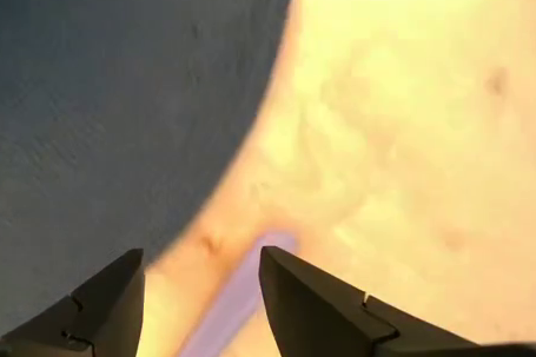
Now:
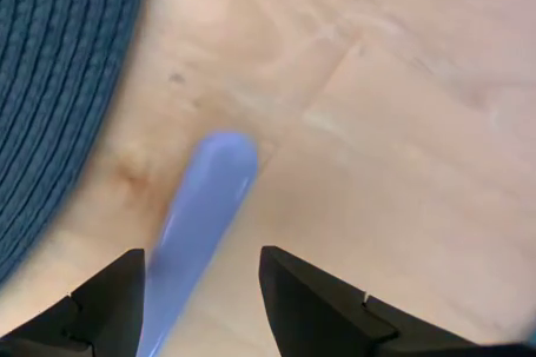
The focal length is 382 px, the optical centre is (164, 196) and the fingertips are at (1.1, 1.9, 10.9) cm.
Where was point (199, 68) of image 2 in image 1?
[269, 187]
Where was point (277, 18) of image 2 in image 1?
[323, 167]
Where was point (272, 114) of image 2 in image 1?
[311, 226]
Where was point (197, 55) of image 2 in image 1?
[269, 178]
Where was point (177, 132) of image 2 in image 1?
[246, 223]
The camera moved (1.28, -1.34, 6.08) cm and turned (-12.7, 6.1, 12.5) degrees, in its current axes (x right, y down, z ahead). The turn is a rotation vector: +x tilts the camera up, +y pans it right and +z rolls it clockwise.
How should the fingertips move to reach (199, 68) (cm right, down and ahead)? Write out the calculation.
Same point in image 1: (269, 187)
Lens distortion: small
Without the rotation = (269, 187) rotated by (12.7, -6.1, -12.5) degrees = (216, 83)
Shift in x = 216 - 199 = 17 px
Pixels from centre = 216 - 164 = 52 px
Depth = (focal length * move right - pixels from centre * move ahead) / shift = (382 * 1.28 - 52 * 6.08) / 17 = (488.96 - 316.16) / 17 = 172.8 / 17 = 10.2 cm
Right of the camera = (x - centre x) * depth / focal length = (199 - 164) * 10.2 / 382 = 0.9 cm
Down from the camera = (y - centre y) * depth / focal length = (68 - 196) * 10.2 / 382 = -3.4 cm
Offset = (right, down, depth) - fingertips = (0.9, -3.4, 10.2) - (1.1, 1.9, 10.9) = (-0.2, -5.3, -0.7) cm
Between the fingers? no
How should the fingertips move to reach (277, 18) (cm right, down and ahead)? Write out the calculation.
Same point in image 1: (323, 167)
Lens distortion: small
Without the rotation = (323, 167) rotated by (12.7, -6.1, -12.5) degrees = (265, 52)
Shift in y = 52 - 18 = 34 px
Pixels from centre = 52 - 196 = -144 px
Depth = (focal length * move down - pixels from centre * move ahead) / shift = (382 * (-1.34) - (-144) * 6.08) / 34 = (-511.88 - (-875.52)) / 34 = 363.64 / 34 = 10.7 cm
Right of the camera = (x - centre x) * depth / focal length = (277 - 164) * 10.7 / 382 = 3.2 cm
Down from the camera = (y - centre y) * depth / focal length = (18 - 196) * 10.7 / 382 = -5.0 cm
Offset = (right, down, depth) - fingertips = (3.2, -5.0, 10.7) - (1.1, 1.9, 10.9) = (2.1, -6.9, -0.2) cm
Between the fingers? no
